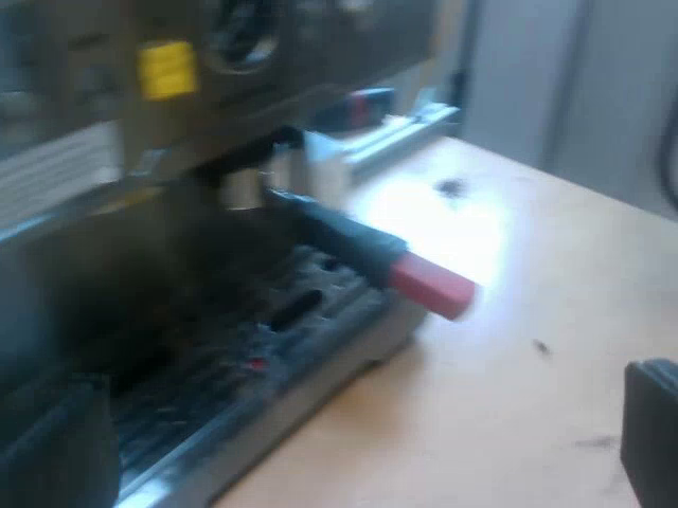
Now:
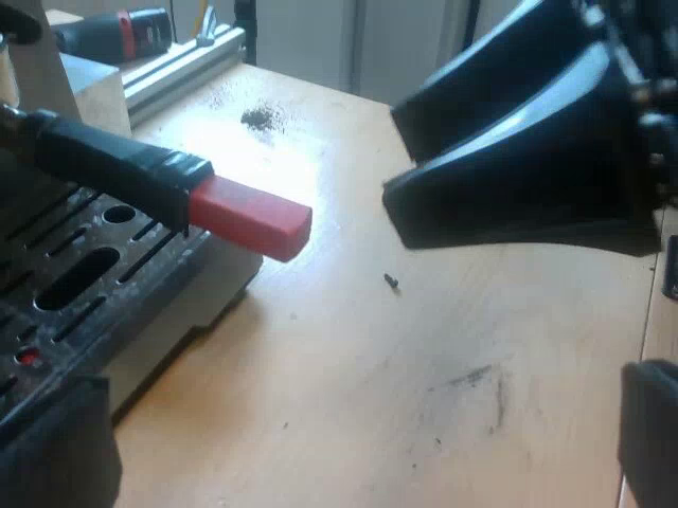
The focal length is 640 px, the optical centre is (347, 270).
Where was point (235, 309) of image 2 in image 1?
[402, 350]
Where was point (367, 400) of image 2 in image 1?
[500, 444]
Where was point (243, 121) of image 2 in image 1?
[436, 188]
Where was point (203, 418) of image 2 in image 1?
[368, 431]
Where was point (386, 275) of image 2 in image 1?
[537, 341]
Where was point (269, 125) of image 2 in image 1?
[458, 194]
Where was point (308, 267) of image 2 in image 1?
[471, 323]
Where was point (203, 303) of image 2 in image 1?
[381, 342]
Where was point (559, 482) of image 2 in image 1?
out of view
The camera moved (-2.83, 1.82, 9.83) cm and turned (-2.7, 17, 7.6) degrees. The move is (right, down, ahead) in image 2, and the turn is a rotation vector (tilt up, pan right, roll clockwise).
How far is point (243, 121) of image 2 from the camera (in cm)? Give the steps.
In image 1: (436, 188)
Lens distortion: small
Without the rotation = (436, 188) rotated by (2.7, -17, -7.6) degrees = (231, 158)
Shift in y = 158 - 121 = 37 px
Pixels from centre = 158 - 270 = -112 px
Depth = (focal length * move down - pixels from centre * move ahead) / shift = (640 * 1.82 - (-112) * 9.83) / 37 = (1164.8 - (-1100.96)) / 37 = 2265.76 / 37 = 61.2 cm
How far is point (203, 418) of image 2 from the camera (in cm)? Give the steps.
In image 1: (368, 431)
Lens distortion: small
Without the rotation = (368, 431) rotated by (2.7, -17, -7.6) degrees = (195, 412)
Shift in x = 195 - 203 = -8 px, too small to triangulate
Estimated depth ~ 35.6 cm
